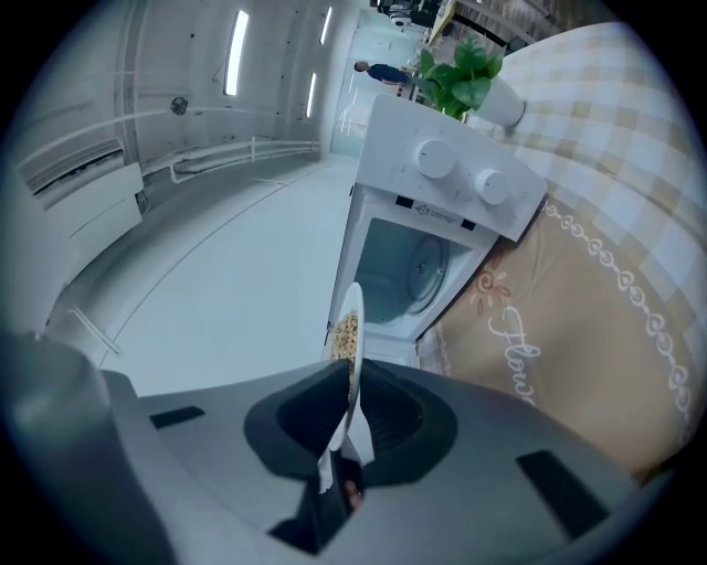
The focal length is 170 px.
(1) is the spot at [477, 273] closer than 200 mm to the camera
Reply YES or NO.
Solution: NO.
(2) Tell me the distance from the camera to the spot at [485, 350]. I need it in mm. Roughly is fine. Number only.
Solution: 212
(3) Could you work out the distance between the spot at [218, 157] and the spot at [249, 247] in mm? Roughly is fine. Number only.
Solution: 1535
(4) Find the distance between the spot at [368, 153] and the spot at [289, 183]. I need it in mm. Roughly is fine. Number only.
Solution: 2731
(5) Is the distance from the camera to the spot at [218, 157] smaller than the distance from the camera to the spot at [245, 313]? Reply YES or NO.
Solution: NO.
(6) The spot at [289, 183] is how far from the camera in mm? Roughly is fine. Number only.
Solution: 2292
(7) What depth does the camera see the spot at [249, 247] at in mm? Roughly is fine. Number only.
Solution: 1067
